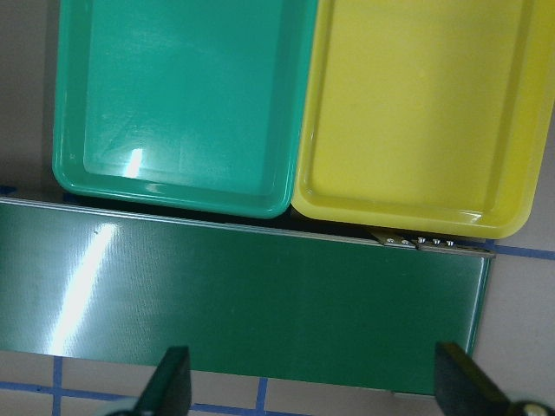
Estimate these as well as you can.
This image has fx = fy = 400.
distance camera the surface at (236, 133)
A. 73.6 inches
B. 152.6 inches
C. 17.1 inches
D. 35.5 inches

C. 17.1 inches

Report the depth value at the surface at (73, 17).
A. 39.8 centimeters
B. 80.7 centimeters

A. 39.8 centimeters

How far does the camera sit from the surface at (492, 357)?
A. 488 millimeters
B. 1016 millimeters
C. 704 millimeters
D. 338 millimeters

A. 488 millimeters

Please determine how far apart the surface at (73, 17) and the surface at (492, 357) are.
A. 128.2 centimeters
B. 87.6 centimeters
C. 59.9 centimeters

C. 59.9 centimeters

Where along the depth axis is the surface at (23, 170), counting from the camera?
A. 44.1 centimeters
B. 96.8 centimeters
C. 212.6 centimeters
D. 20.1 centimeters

A. 44.1 centimeters

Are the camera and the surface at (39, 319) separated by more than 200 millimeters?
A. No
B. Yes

B. Yes

